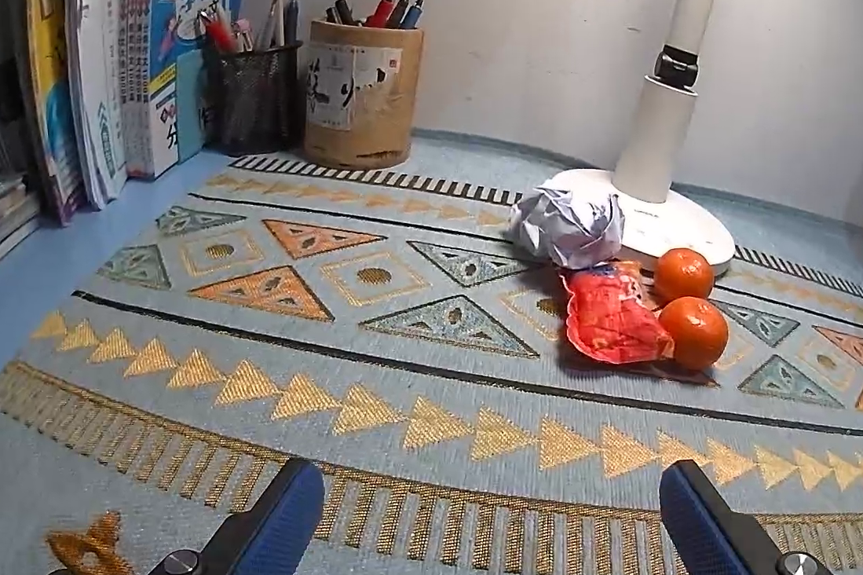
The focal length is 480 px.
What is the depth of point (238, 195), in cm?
31.4
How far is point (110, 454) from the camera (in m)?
0.142
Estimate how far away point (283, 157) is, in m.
0.377
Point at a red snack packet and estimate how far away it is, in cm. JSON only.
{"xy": [612, 324], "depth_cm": 23.0}
